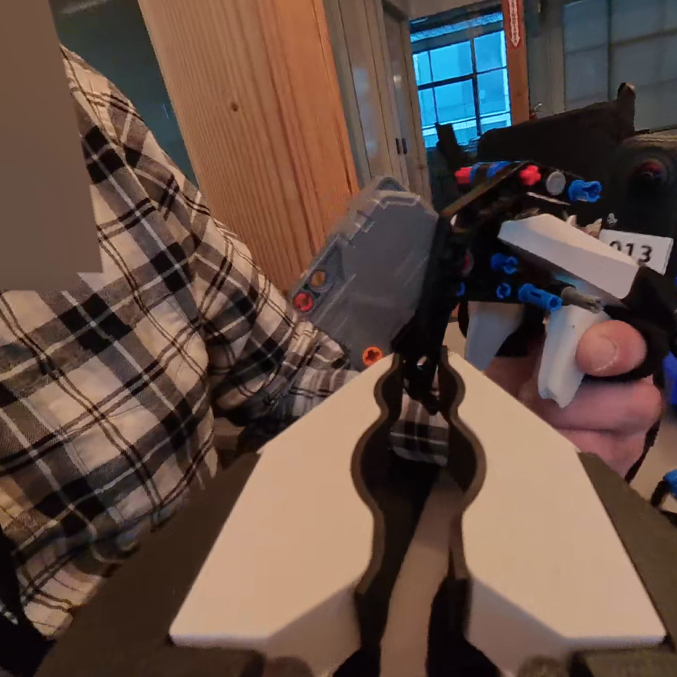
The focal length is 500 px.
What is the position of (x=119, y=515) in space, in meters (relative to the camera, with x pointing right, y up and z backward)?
(-0.110, -0.093, -0.266)

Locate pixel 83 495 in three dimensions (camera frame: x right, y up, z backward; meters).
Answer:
(-0.119, -0.078, -0.252)

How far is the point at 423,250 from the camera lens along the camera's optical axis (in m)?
0.138

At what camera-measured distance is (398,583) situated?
0.295m

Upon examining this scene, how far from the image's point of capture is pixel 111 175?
33.0 cm

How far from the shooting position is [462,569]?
66 millimetres

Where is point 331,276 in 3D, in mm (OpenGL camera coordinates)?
(-1, 15, -136)

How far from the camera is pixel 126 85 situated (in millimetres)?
2696

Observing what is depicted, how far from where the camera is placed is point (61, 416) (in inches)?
9.99

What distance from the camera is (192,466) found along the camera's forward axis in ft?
1.030

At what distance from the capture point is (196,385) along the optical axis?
0.321 metres

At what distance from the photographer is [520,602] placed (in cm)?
6.0
